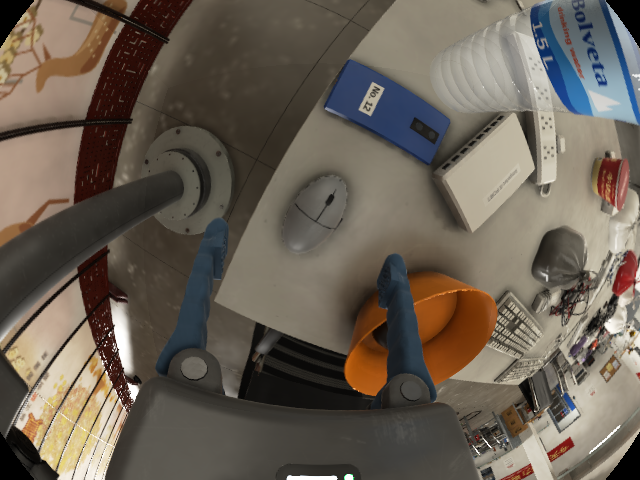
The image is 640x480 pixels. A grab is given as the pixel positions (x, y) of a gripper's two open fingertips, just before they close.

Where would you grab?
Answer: [[289, 190], [337, 236]]

